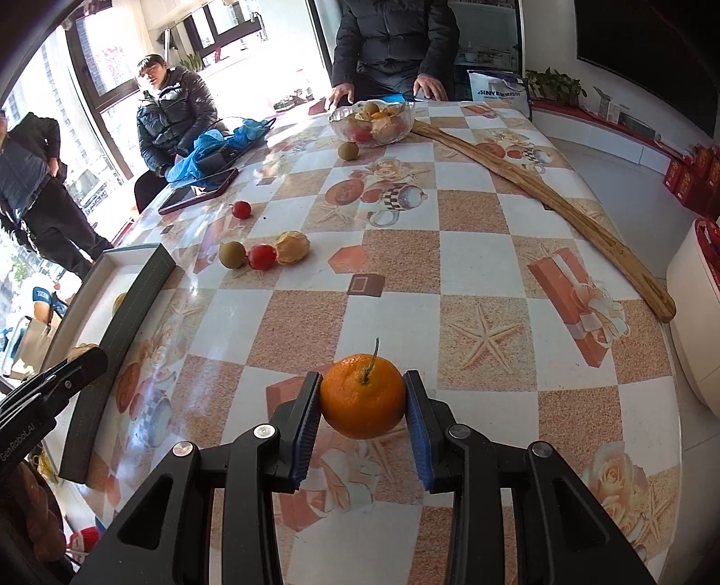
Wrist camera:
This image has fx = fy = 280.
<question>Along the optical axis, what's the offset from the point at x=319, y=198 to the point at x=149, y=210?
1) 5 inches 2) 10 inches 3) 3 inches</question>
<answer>1</answer>
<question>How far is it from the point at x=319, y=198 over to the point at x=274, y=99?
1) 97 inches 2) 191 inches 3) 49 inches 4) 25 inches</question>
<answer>3</answer>
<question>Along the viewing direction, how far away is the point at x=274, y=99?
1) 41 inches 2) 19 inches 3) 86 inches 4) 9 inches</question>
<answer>1</answer>
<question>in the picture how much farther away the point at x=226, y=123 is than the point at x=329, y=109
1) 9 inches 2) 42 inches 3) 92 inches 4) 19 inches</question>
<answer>1</answer>
